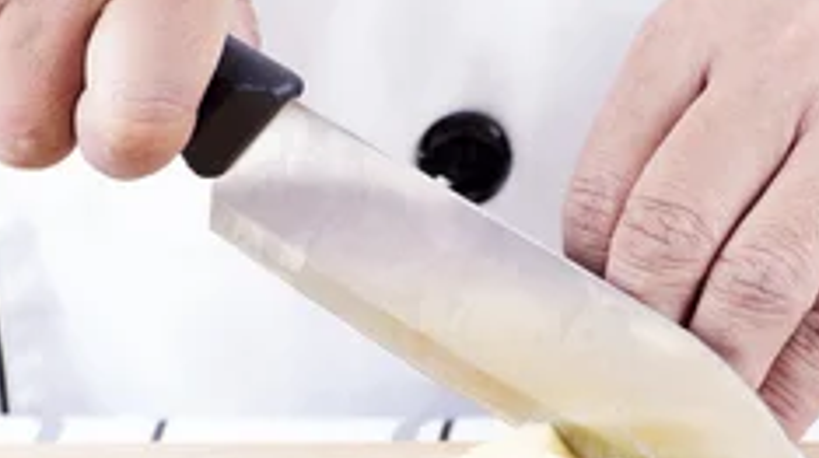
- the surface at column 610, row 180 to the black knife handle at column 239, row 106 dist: 83 millimetres
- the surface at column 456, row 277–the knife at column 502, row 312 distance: 13 millimetres
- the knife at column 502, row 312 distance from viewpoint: 906 millimetres
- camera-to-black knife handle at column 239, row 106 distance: 894 millimetres
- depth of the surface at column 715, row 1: 915 millimetres
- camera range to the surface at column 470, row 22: 1021 millimetres
